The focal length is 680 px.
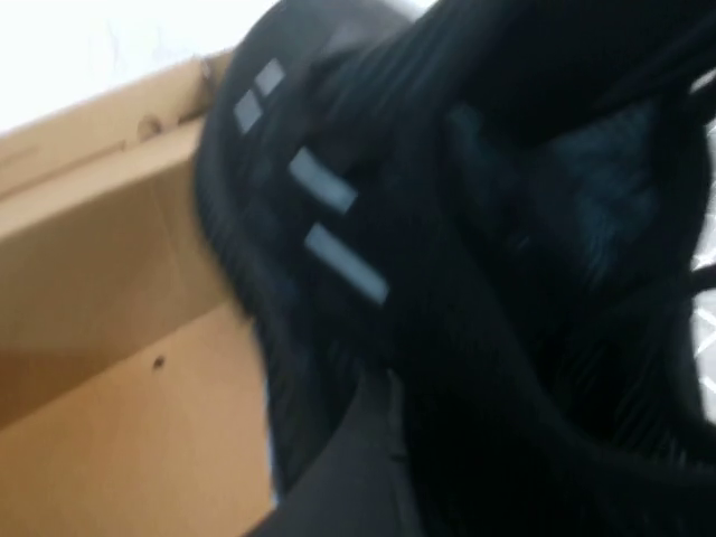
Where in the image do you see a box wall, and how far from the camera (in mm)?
(101, 335), 390 mm

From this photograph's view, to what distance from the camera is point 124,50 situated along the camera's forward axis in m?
0.53

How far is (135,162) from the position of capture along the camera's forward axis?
40.4cm

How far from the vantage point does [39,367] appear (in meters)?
0.37

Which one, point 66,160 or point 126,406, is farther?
point 66,160

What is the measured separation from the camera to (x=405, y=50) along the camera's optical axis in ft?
0.41

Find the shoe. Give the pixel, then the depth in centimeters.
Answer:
(335, 223), 13.5 centimeters

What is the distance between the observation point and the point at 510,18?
11.8 centimetres

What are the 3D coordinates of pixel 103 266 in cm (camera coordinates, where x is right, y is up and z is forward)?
(-13.3, 0.9, 36.2)

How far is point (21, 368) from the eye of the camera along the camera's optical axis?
36.7 cm

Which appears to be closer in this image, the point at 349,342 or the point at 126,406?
the point at 349,342

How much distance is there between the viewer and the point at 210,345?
42.5cm

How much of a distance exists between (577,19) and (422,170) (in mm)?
36

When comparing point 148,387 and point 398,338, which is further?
point 148,387

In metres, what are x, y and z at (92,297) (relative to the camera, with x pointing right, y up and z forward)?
(-0.142, -0.007, 0.369)

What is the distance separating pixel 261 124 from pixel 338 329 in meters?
0.06

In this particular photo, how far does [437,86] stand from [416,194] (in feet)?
0.06

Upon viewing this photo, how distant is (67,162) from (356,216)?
17.39 inches

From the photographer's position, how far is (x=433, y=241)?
4.77 inches
